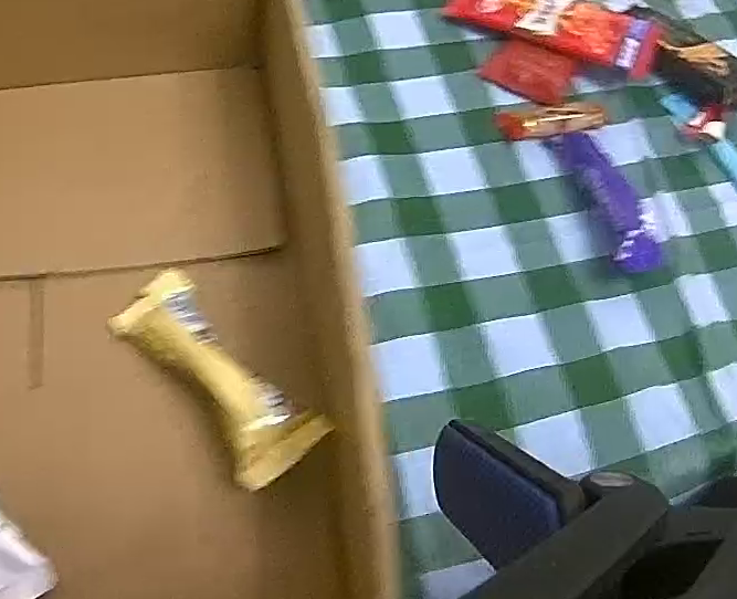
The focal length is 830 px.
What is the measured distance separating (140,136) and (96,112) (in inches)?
1.30

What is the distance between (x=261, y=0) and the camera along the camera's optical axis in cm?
41.7

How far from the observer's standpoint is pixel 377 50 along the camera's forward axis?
0.514 meters

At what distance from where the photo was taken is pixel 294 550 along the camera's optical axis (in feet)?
1.101

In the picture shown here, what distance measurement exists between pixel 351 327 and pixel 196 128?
0.685ft

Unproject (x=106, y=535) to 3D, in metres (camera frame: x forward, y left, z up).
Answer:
(0.331, 0.108, -0.103)

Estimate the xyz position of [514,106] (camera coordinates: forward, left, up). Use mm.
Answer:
(501, -94, 117)

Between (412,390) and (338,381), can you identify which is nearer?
(338,381)

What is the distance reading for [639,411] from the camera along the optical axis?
1.312ft

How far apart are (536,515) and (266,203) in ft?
1.070

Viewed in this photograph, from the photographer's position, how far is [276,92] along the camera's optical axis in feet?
1.344

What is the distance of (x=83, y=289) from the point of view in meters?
0.388

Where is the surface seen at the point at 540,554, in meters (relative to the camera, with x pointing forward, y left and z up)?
(0.085, -0.019, -0.027)

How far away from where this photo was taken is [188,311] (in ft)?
1.203

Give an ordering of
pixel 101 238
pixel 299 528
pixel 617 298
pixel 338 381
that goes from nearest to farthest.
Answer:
pixel 338 381 < pixel 299 528 < pixel 101 238 < pixel 617 298

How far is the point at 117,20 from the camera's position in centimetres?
41.5

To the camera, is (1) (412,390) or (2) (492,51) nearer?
(1) (412,390)

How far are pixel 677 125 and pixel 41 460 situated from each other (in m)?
0.426

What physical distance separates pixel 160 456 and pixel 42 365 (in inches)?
2.94

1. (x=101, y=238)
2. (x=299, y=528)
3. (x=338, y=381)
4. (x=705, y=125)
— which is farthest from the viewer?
(x=705, y=125)

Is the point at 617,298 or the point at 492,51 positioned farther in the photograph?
the point at 492,51

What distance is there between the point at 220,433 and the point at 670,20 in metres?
0.419

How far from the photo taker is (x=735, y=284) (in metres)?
0.447
